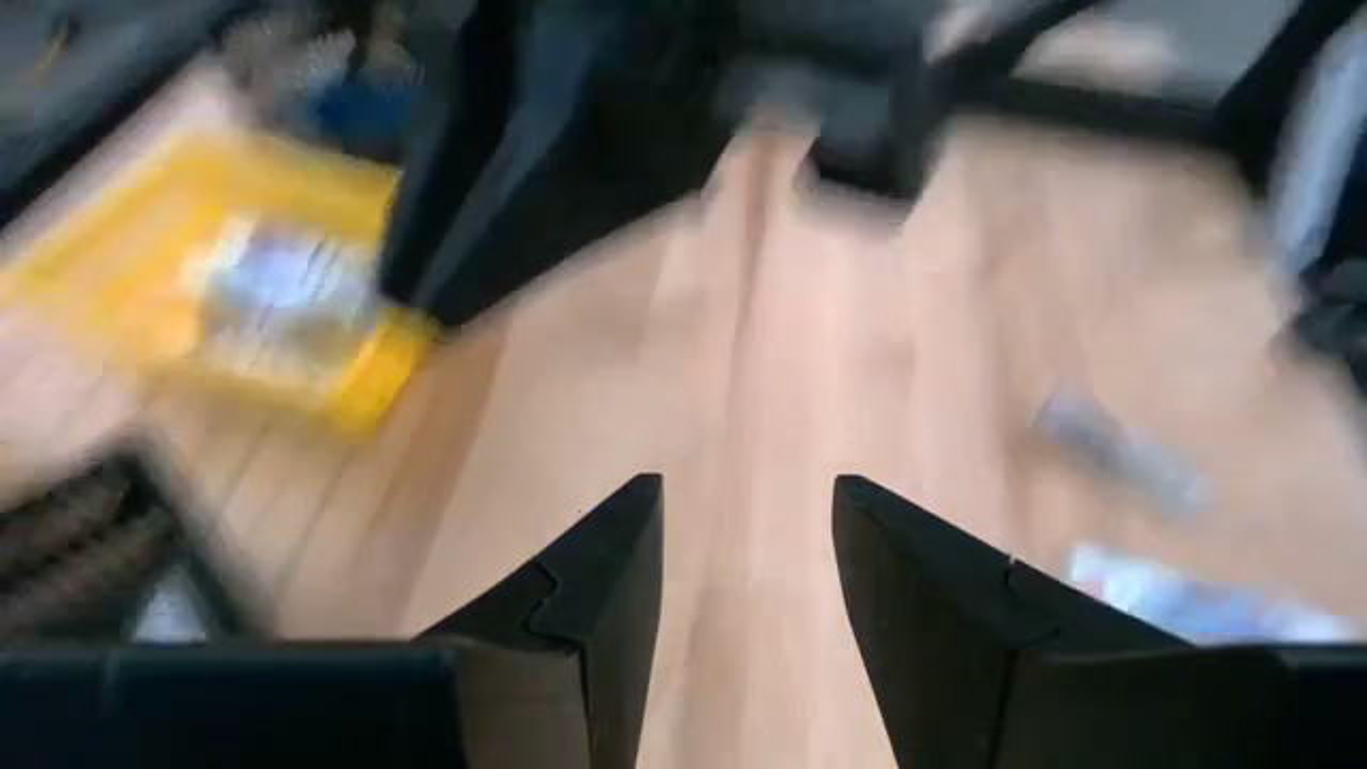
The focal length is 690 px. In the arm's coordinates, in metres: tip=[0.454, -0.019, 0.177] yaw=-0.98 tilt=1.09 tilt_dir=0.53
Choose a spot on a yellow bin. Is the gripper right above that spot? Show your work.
Yellow bin: at (101, 270)
Going straight down, the gripper lands: below the image
Gap right in the image ≈ -0.257 m
Gap up in the image ≈ 0.179 m
Image right, in the arm's axes = (cos(yaw), sin(yaw)) = (cos(-0.98), sin(-0.98)) = (0.557, -0.830)
Image up, in the arm's axes = (-sin(yaw), cos(yaw)) = (0.830, 0.557)
Move = gap right × image right + gap up × image up = -0.257 × (0.557, -0.830) + 0.179 × (0.830, 0.557) = (0.005, 0.313) m
Target = tip + move = (0.454, -0.019) + (0.005, 0.313) = (0.459, 0.294) m
Distance to move = √(0.005² + 0.313²) = 0.313 m
Lined up (within 0.02 m)? 0.313 ≥ 0.02, so no
